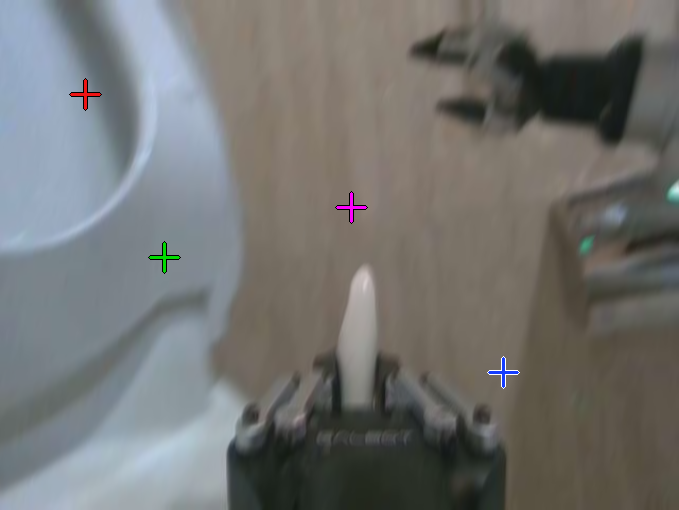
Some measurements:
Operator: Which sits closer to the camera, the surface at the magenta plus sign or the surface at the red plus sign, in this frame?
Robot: The surface at the red plus sign
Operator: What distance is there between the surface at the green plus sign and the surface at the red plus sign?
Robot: 12.2 cm
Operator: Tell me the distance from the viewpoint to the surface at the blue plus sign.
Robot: 53.5 cm
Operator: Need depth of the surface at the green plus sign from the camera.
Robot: 29.3 cm
